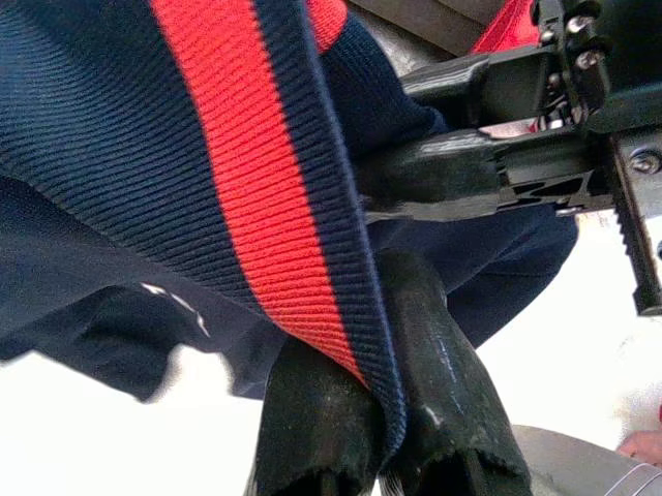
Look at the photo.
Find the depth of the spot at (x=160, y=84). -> 6.3 centimeters or so.
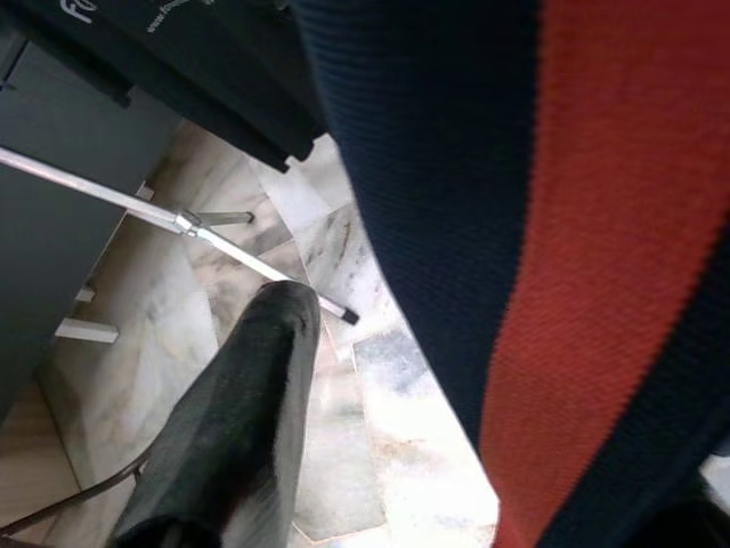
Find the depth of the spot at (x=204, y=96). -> 72.9 centimeters or so.
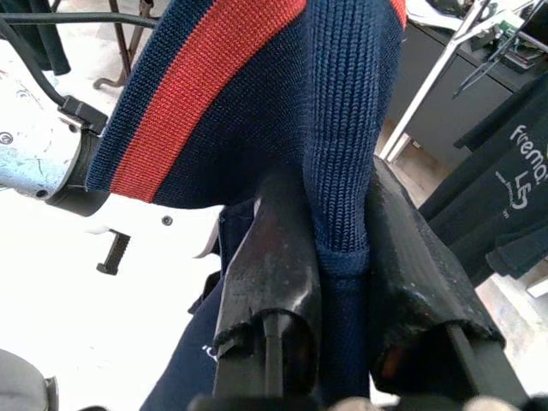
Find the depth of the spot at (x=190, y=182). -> 9.7 centimeters or so.
